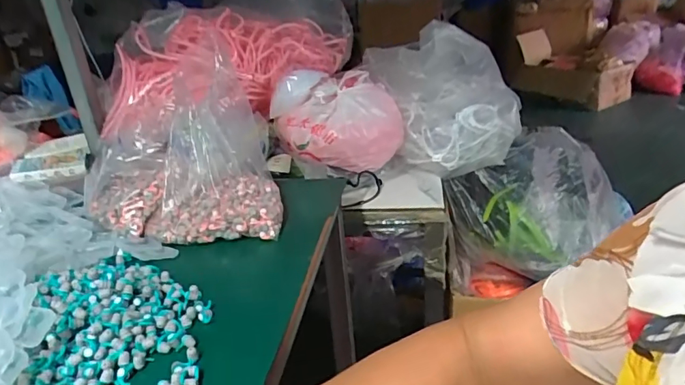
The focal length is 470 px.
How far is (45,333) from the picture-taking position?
1.508 ft

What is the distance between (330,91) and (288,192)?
23.6cm

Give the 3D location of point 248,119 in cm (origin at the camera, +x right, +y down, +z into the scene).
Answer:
(-15.7, -12.2, 78.7)

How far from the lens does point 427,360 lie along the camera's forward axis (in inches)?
13.88

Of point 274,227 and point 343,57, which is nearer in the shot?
point 274,227

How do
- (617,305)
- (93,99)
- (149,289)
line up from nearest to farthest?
(617,305)
(149,289)
(93,99)

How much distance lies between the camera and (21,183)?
819 mm

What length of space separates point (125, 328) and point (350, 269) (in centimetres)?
54.2

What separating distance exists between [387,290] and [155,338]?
4.389ft

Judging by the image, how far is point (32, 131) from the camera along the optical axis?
0.896 m

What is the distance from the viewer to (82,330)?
18.46 inches

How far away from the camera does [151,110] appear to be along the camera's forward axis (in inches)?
32.53

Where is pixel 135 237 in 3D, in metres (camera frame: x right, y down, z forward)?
(-0.298, 0.064, 0.677)

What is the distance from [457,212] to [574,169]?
246 millimetres

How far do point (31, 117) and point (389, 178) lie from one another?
70.7 centimetres

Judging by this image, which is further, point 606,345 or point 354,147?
point 354,147

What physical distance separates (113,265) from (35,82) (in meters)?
1.438

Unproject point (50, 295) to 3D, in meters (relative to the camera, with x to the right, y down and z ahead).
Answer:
(-0.303, 0.107, 0.488)

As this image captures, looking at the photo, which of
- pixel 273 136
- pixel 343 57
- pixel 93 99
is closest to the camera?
pixel 93 99

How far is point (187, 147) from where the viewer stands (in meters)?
0.694

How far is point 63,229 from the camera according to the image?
670 millimetres

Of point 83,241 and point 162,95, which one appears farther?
point 162,95

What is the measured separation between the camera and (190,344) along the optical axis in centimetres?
47.0
